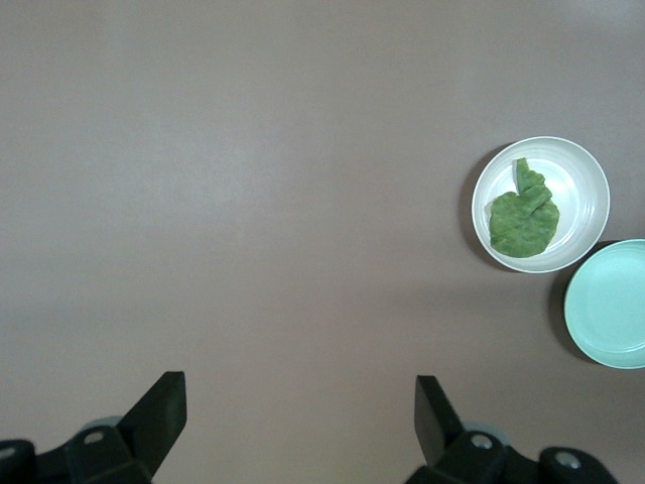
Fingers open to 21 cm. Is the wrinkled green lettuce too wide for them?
Nope
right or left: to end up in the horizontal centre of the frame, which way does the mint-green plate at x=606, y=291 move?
left
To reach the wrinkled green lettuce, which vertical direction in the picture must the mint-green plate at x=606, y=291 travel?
up
